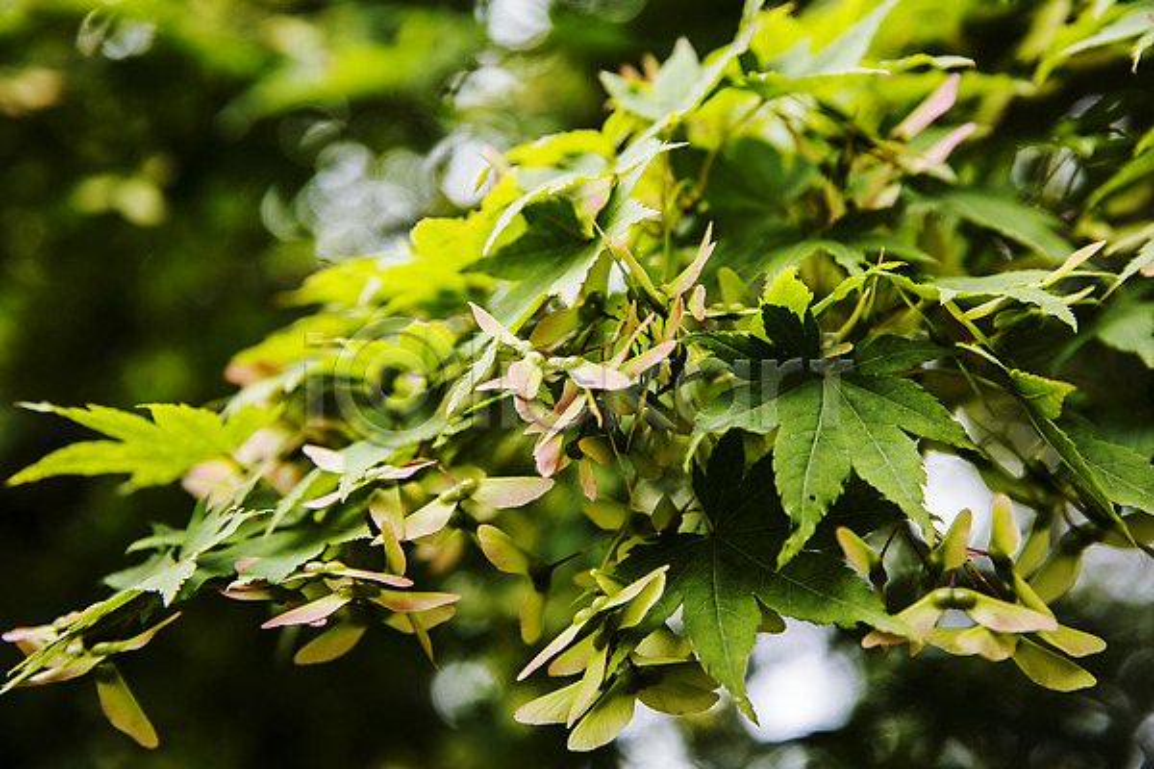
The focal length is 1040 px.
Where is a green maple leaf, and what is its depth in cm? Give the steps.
Pixel: (747, 571)
Endpoints: (695, 489), (906, 633)
Apparent size = sqrt((906 - 695)^2 + (633 - 489)^2) = 255 px
Physical size: about 4.7 cm
Distance from the camera = focal length * physical size / apparent size = 1040 * 4.7 / 255 = 19.2 cm
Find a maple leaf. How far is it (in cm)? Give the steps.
Pixel: (145, 443)
Endpoints: (8, 479), (266, 423)
Apparent size = sqrt((266 - 8)^2 + (479 - 423)^2) = 264 px
Physical size: about 6.1 cm
Distance from the camera = focal length * physical size / apparent size = 1040 * 6.1 / 264 = 24.0 cm
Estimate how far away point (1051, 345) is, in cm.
23.1
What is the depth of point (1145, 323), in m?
0.222
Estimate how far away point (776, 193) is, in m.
0.250
